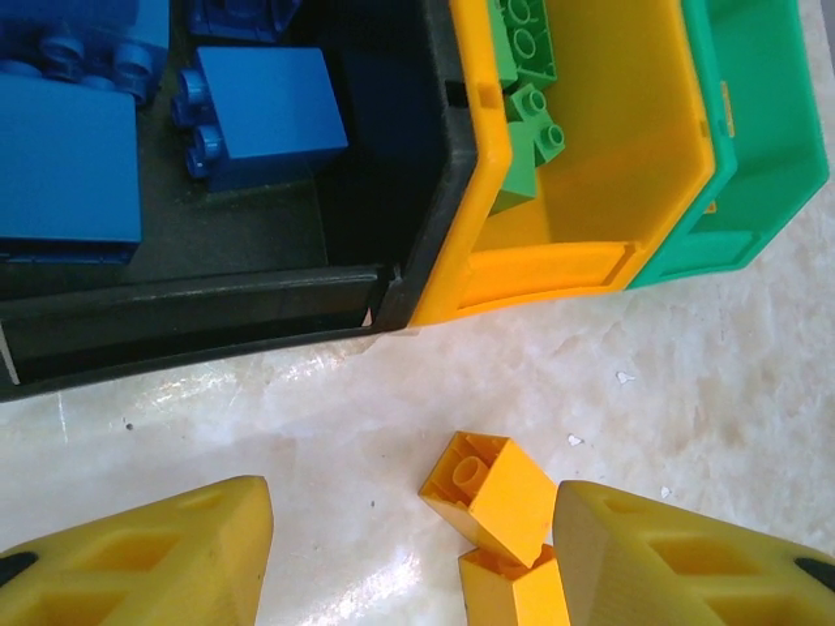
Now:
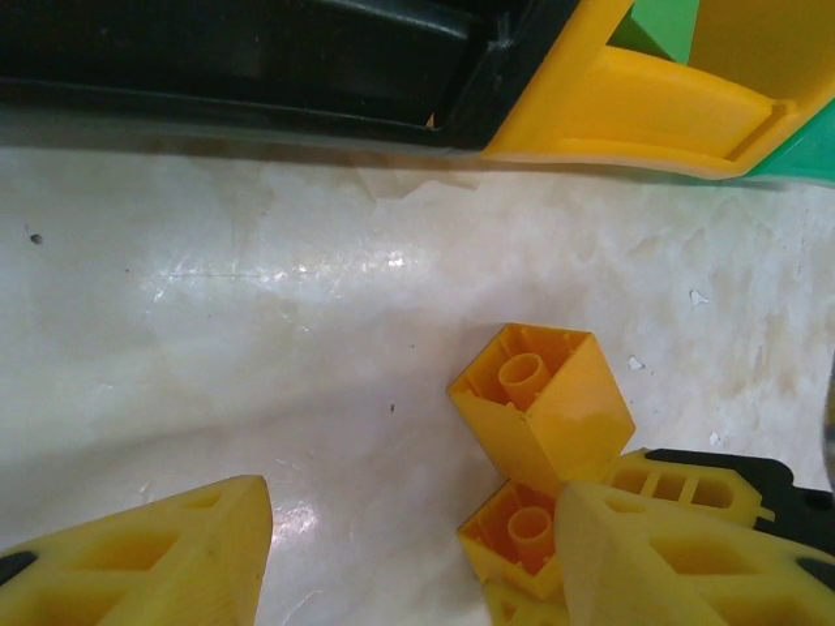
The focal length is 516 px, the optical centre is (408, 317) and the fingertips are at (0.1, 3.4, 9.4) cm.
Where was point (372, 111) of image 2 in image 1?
[324, 327]
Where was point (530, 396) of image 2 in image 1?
[472, 494]
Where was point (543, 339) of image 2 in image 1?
[481, 444]
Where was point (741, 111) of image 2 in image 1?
[599, 256]
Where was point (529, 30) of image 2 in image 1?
[412, 271]
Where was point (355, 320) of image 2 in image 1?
[338, 444]
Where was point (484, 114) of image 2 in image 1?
[398, 313]
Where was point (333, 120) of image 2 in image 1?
[301, 337]
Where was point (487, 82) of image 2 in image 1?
[394, 299]
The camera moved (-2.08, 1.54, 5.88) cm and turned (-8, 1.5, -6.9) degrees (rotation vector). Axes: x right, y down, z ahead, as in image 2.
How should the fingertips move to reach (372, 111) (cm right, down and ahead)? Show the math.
Same point in image 1: (324, 327)
Lens distortion: small
With the camera's turn undone = (324, 327) rotated by (8, -1.5, 6.9) degrees = (313, 244)
Shift in y = 244 - 111 = 133 px
Pixels from centre = 244 - 317 = -73 px
Depth = (focal length × move down - pixels from centre × move ahead) / shift = (516 × 1.54 - (-73) × 5.88) / 133 = (794.64 - (-429.24)) / 133 = 1223.88 / 133 = 9.2 cm
Right of the camera = (x - centre x) × depth / focal length = (372 - 408) × 9.2 / 516 = -0.6 cm
Down from the camera = (y - centre y) × depth / focal length = (111 - 317) × 9.2 / 516 = -3.7 cm
Offset = (right, down, depth) - fingertips = (-0.6, -3.7, 9.2) - (0.1, 3.4, 9.4) = (-0.7, -7.1, -0.2) cm
Would the fingertips close on that exact spot? no
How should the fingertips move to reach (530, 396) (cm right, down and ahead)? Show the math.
Same point in image 1: (472, 494)
Lens distortion: small
With the camera's turn undone = (472, 494) rotated by (8, -1.5, 6.9) degrees = (440, 422)
Shift in x = 440 - 530 = -90 px
Pixels from centre = 440 - 408 = 32 px
Depth = (focal length × move right - pixels from centre × move ahead) / shift = (516 × (-2.08) - 32 × 5.88) / (-90) = (-1073.28 - 188.16) / (-90) = -1261.44 / (-90) = 14.0 cm
Right of the camera = (x - centre x) × depth / focal length = (530 - 408) × 14.0 / 516 = 3.3 cm
Down from the camera = (y - centre y) × depth / focal length = (396 - 317) × 14.0 / 516 = 2.1 cm
Offset = (right, down, depth) - fingertips = (3.3, 2.1, 14.0) - (0.1, 3.4, 9.4) = (3.2, -1.3, 4.6) cm
Would the fingertips close on that exact spot? no
